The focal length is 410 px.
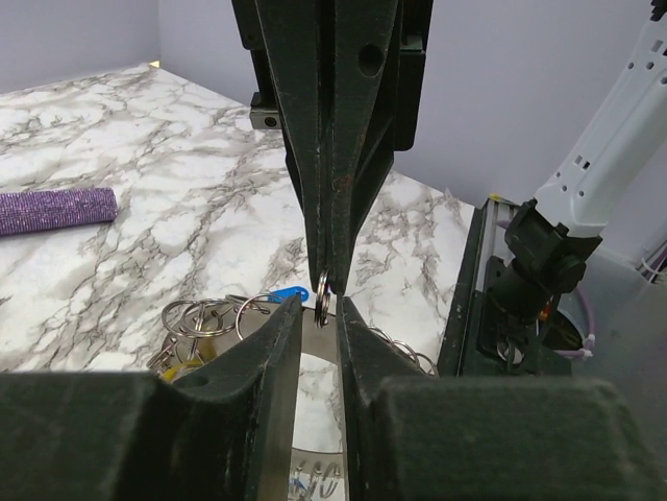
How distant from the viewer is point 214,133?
0.678 metres

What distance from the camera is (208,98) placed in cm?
77.2

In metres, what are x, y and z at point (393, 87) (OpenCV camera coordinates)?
(0.023, -0.066, 0.161)

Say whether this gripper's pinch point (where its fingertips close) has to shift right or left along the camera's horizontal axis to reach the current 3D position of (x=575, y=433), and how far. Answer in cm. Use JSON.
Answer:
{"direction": "right", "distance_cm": 2.5}

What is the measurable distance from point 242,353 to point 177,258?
15.08 inches

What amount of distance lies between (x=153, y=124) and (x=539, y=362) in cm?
64.7

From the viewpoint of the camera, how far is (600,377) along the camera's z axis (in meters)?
0.481

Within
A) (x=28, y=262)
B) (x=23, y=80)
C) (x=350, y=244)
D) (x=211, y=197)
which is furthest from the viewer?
(x=23, y=80)

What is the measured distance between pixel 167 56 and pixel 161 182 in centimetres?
47.2

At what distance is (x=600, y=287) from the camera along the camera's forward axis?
0.637 meters

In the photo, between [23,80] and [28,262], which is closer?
[28,262]

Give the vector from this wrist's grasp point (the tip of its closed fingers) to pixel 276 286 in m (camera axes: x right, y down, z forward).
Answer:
(-0.060, 0.016, 0.304)

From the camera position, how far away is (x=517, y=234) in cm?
46.6

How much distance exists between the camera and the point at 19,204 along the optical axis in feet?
1.279

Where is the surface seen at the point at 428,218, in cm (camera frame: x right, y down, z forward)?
(14.9, -5.9, 65.8)

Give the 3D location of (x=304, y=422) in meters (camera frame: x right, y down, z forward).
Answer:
(-0.027, 0.141, 0.344)

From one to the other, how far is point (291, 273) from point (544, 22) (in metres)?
0.534

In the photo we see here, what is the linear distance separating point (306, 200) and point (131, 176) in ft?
1.550

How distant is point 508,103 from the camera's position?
2.225ft

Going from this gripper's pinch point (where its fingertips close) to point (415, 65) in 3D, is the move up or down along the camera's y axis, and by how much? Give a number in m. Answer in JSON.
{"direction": "up", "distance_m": 0.093}

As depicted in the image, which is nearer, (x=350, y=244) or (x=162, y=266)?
(x=350, y=244)

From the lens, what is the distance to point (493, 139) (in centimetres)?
71.6

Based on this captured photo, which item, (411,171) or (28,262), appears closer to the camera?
(28,262)

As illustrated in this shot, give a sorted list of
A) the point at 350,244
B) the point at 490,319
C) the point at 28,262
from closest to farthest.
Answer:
the point at 350,244
the point at 28,262
the point at 490,319

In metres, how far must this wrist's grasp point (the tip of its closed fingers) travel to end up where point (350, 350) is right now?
0.055

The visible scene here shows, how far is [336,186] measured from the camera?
0.141 meters

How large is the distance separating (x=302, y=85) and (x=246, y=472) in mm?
115
